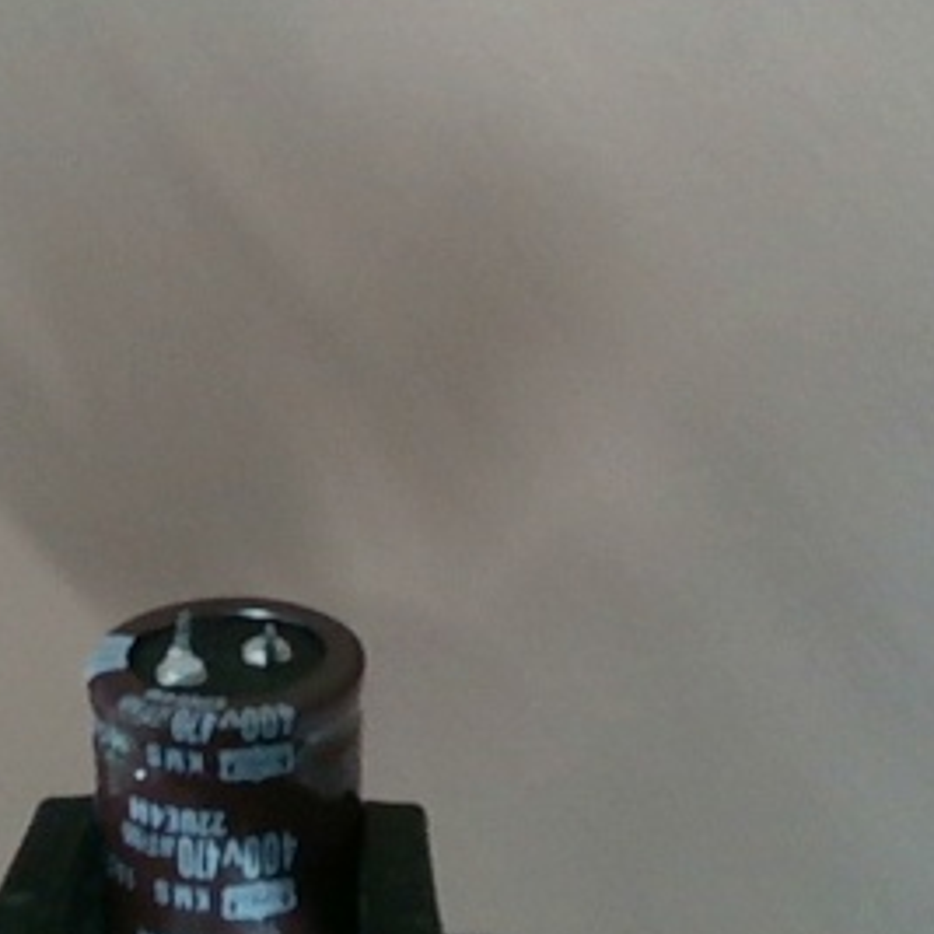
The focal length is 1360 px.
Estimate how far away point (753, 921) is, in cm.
20.3
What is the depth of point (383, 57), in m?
0.174
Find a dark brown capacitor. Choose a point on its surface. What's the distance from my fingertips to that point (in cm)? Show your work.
Where the fingertips would meet: pixel (226, 926), depth ≈ 16.4 cm
Dark brown capacitor: pixel (225, 820), depth ≈ 13.1 cm
Ahead = object depth - fingertip depth = 13.1 - 16.4 = -3.3 cm
Right of the fingertips ≈ 0.2 cm
Down from the fingertips ≈ -2.3 cm
Straight-line distance = √(ahead² + right² + down²) = √((-3.3)² + 0.2² + (-2.3)²) = 4.0 cm
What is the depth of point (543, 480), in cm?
18.8
